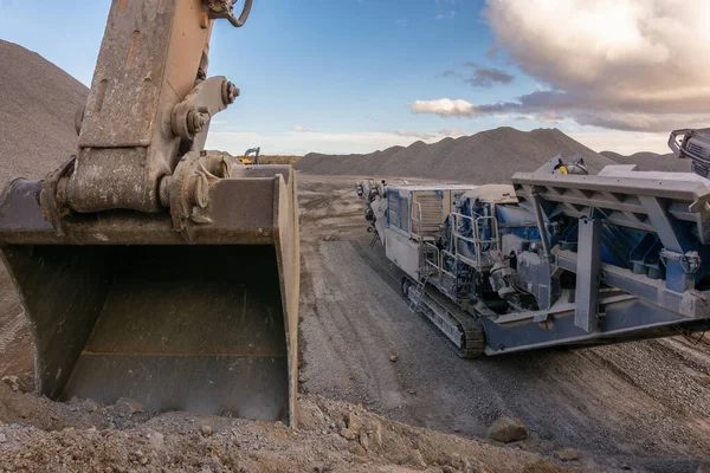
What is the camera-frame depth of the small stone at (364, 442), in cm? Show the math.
Opposite edges: (362, 431), (365, 450)
Actual span across the view ≈ 13.1 cm
Apparent span = √((365 − 362)² + (450 − 431)²) = 19 px
Focal length ≈ 550 px
Distance from the camera = focal length × actual span ÷ apparent span = 550 × 13.1 ÷ 19 = 379.2 cm
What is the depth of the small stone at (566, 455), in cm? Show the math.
Opposite edges: (553, 454), (579, 454)
Actual span across the view ≈ 23.9 cm
Apparent span = 579 − 553 = 26 px
Distance from the camera = focal length × actual span ÷ apparent span = 550 × 23.9 ÷ 26 = 505.6 cm
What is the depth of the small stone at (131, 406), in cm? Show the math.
Opposite edges: (115, 405), (144, 411)
Actual span across the view ≈ 20.2 cm
Apparent span = √((144 − 115)² + (411 − 405)²) = 30 px
Distance from the camera = focal length × actual span ÷ apparent span = 550 × 20.2 ÷ 30 = 370.3 cm
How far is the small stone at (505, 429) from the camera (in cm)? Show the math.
Opposite edges: (488, 429), (527, 429)
Actual span across the view ≈ 39.4 cm
Apparent span = 527 − 488 = 39 px
Distance from the camera = focal length × actual span ÷ apparent span = 550 × 39.4 ÷ 39 = 555.6 cm
